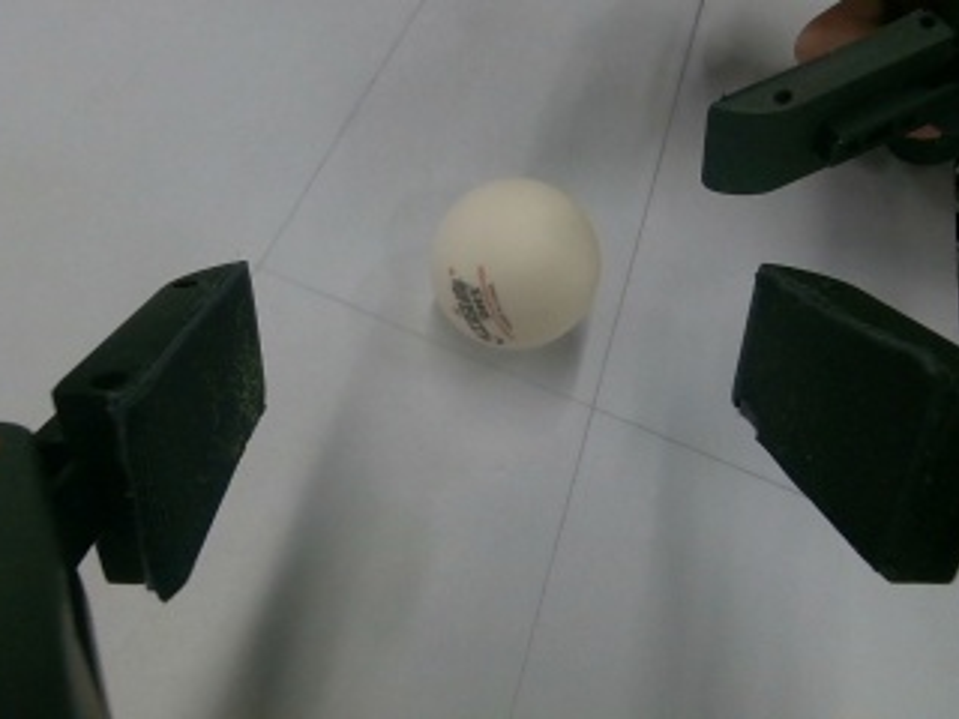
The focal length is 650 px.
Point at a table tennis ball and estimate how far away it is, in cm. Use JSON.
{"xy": [516, 247], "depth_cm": 13.8}
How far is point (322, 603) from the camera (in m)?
0.133
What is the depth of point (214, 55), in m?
0.192
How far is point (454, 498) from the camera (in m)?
0.148
